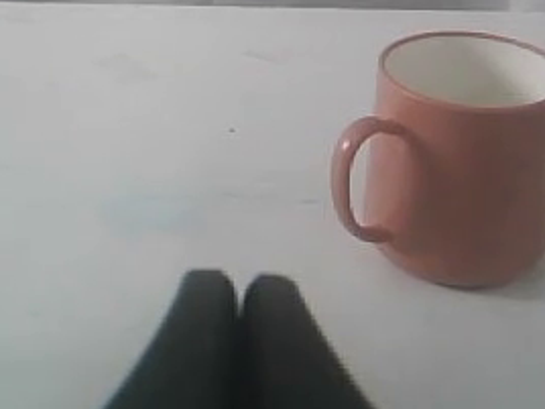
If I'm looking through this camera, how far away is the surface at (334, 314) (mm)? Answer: 435 millimetres
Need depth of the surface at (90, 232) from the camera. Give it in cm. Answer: 48.3 centimetres
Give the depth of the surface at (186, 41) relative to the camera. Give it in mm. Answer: 684 millimetres
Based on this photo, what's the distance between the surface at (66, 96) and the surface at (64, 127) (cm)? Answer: 4.0 centimetres
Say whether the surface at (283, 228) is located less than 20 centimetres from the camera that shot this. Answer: nope
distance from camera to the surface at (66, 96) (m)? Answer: 0.607 metres
